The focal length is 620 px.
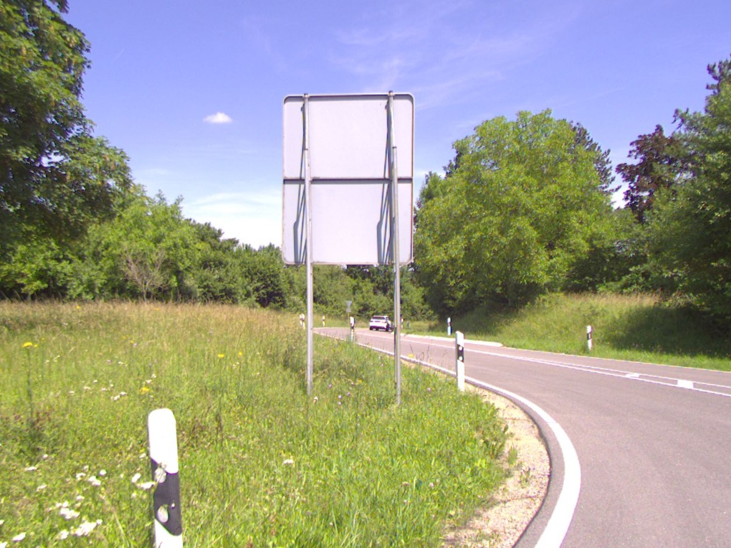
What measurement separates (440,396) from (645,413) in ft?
9.01

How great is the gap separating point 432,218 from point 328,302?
30.6 m

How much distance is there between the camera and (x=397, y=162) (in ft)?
31.4

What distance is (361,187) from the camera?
9537 millimetres

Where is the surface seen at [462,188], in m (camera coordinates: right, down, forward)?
(5.48, -4.72, 36.50)

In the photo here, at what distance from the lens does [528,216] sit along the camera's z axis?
3346 cm

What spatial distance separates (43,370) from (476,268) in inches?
1448

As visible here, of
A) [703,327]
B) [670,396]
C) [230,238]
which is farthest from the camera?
[230,238]

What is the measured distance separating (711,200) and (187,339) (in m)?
18.4

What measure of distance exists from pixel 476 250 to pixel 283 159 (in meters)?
32.5

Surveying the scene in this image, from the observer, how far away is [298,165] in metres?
9.51

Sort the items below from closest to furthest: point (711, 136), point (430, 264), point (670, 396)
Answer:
1. point (670, 396)
2. point (711, 136)
3. point (430, 264)

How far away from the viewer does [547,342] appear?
85.2 ft

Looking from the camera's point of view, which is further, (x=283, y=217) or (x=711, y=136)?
(x=711, y=136)

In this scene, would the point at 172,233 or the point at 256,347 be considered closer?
the point at 256,347

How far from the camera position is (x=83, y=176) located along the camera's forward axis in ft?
45.1

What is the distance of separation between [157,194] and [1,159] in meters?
32.8

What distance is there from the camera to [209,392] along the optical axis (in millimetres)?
7373

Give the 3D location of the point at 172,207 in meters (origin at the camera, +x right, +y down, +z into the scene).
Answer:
(-13.65, -4.55, 42.73)

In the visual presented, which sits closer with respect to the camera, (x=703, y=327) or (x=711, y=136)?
(x=711, y=136)

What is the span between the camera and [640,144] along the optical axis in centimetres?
4990

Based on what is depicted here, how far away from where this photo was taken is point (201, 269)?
49.4m

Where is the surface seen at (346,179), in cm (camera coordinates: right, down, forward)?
(-31, -139, 953)
